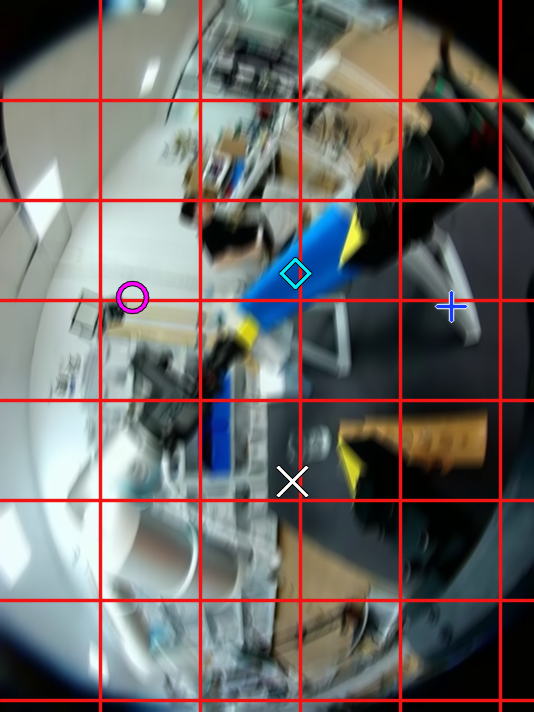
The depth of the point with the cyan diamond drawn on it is 236 millimeters.
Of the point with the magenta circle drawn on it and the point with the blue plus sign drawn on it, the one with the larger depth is the point with the magenta circle drawn on it.
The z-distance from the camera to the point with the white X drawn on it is 612 millimeters.
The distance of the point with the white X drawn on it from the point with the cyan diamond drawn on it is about 600 millimeters.
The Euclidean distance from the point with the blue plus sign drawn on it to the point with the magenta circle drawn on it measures 2626 millimeters.
